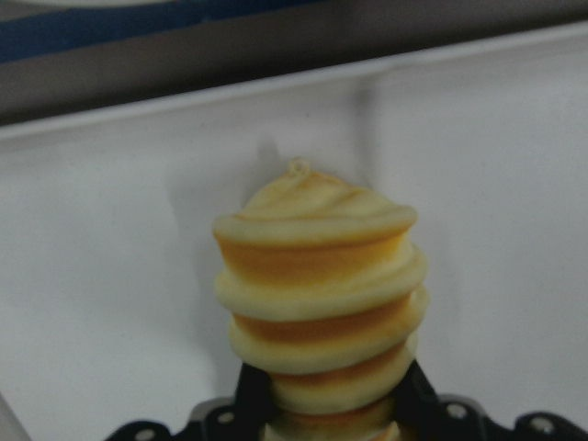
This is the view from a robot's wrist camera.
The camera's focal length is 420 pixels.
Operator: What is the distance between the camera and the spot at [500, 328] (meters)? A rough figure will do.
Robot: 0.17 m, roughly.
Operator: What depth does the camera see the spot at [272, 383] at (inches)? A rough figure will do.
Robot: Estimated at 5 in.
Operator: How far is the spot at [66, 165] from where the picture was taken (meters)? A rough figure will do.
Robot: Estimated at 0.13 m.
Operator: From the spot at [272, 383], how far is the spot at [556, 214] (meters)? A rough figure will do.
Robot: They're about 0.11 m apart.
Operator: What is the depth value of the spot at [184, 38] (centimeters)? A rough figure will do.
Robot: Depth: 12 cm.
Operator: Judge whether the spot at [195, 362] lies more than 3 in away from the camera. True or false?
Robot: true
